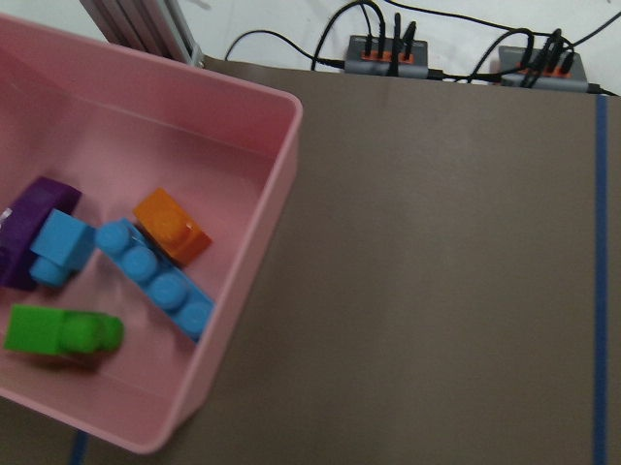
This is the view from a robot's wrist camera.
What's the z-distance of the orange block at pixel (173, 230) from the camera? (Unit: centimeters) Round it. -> 34
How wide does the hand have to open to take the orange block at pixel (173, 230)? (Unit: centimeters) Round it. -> 3
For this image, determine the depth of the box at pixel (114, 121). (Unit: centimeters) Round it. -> 42
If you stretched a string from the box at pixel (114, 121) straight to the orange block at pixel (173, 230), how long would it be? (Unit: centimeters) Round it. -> 15
